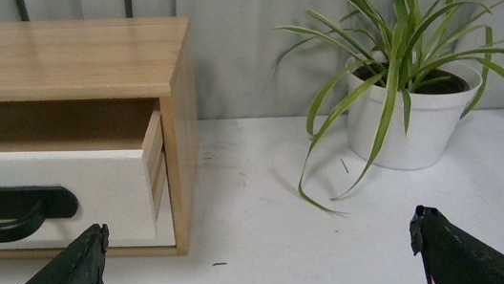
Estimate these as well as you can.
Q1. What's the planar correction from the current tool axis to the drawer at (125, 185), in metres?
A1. Move 0.068 m left and 0.086 m down.

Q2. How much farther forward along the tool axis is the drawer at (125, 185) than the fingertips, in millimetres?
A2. Around 131 mm forward.

